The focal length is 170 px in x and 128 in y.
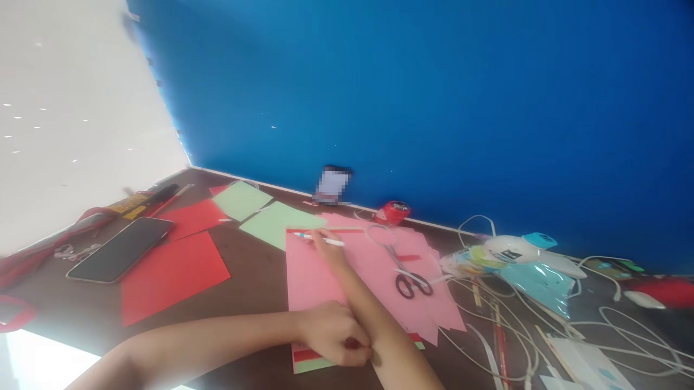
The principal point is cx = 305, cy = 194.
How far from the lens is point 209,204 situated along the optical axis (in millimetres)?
457

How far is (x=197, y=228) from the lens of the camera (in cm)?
39.7

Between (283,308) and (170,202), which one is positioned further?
(170,202)

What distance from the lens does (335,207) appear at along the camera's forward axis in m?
0.53

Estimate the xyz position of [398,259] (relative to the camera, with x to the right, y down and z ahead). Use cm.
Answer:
(21.8, 20.3, 40.6)

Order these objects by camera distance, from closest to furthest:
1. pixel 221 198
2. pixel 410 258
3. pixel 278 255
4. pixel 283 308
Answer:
1. pixel 283 308
2. pixel 278 255
3. pixel 410 258
4. pixel 221 198

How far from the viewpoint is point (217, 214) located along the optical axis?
0.44 metres

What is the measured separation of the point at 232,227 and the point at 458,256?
518 millimetres

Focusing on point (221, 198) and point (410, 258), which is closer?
point (410, 258)

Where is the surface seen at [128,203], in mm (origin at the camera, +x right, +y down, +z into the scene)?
(-419, 28, 411)

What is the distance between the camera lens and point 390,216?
0.46m

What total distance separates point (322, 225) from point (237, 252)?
0.22 m

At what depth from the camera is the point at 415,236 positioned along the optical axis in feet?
1.58

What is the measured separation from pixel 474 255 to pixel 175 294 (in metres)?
0.56

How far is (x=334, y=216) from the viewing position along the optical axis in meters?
0.50

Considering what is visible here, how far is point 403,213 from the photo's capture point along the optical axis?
17.43 inches

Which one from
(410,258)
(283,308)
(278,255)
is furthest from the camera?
(410,258)

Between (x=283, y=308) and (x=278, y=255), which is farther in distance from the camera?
(x=278, y=255)

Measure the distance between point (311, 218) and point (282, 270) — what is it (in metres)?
0.18

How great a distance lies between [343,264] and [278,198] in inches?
11.75

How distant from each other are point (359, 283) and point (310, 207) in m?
0.27

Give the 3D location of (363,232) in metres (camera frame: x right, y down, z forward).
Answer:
(0.157, 0.133, 0.462)

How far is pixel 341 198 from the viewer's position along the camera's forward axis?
0.53 meters
